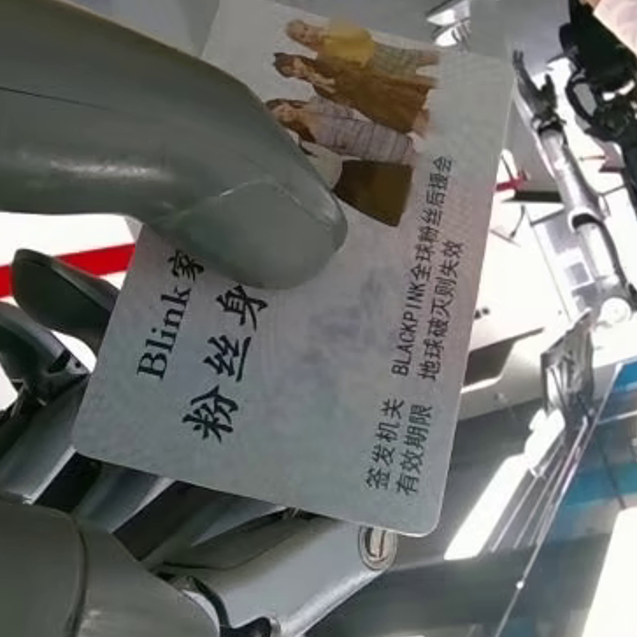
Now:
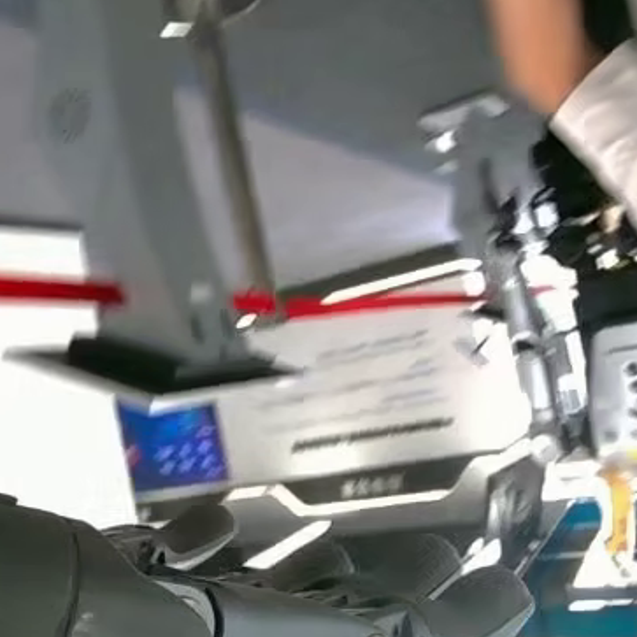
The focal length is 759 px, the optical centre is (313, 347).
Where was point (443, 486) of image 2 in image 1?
[491, 374]
